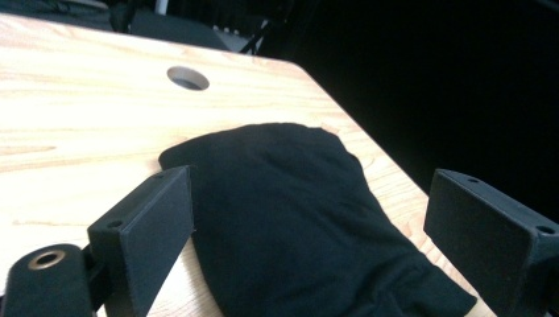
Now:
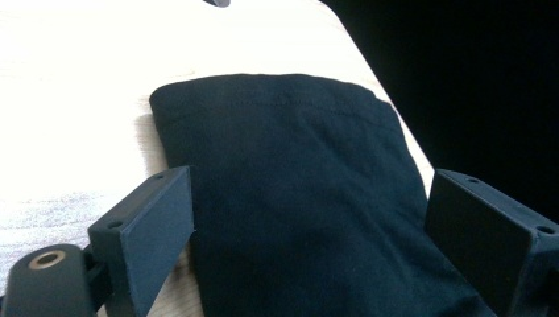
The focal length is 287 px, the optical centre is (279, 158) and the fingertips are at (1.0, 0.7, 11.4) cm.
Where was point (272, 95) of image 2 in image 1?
[229, 141]
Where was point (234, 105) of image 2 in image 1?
[206, 151]
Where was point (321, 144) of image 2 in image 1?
[266, 165]
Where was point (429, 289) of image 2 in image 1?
[369, 251]
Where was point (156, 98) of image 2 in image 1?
[161, 156]
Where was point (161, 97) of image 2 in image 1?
[164, 155]
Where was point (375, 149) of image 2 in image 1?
[315, 162]
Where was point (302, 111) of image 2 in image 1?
[250, 147]
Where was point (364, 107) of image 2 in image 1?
[298, 136]
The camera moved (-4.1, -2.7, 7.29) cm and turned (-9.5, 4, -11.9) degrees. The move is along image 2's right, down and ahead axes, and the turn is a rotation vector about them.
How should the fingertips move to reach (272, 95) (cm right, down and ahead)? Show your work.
Match in image 1: (229, 141)
Lens distortion: small
Corrected for the turn = (229, 141) rotated by (9.5, -4, 11.9) degrees = (216, 79)
Parallax in x = 216 - 272 = -56 px
Pixels from centre = 216 - 279 = -63 px
Depth = (focal length * move right - pixels from centre * move ahead) / parallax = (287 * (-4.1) - (-63) * 7.29) / (-56) = (-1176.7 - (-459.27)) / (-56) = -717.43 / (-56) = 12.8 cm
Right of the camera = (x - centre x) * depth / focal length = (272 - 279) * 12.8 / 287 = -0.3 cm
Down from the camera = (y - centre y) * depth / focal length = (95 - 158) * 12.8 / 287 = -2.8 cm
Offset = (right, down, depth) - fingertips = (-0.3, -2.8, 12.8) - (1.0, 0.7, 11.4) = (-1.3, -3.5, 1.4) cm
Between the fingers? no
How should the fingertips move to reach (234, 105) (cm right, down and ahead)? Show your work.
Match in image 1: (206, 151)
Lens distortion: small
Corrected for the turn = (206, 151) rotated by (9.5, -4, 11.9) degrees = (191, 85)
Parallax in x = 191 - 234 = -43 px
Pixels from centre = 191 - 279 = -88 px
Depth = (focal length * move right - pixels from centre * move ahead) / parallax = (287 * (-4.1) - (-88) * 7.29) / (-43) = (-1176.7 - (-641.52)) / (-43) = -535.18 / (-43) = 12.4 cm
Right of the camera = (x - centre x) * depth / focal length = (234 - 279) * 12.4 / 287 = -1.9 cm
Down from the camera = (y - centre y) * depth / focal length = (105 - 158) * 12.4 / 287 = -2.3 cm
Offset = (right, down, depth) - fingertips = (-1.9, -2.3, 12.4) - (1.0, 0.7, 11.4) = (-2.9, -3.0, 1.0) cm
Between the fingers? no
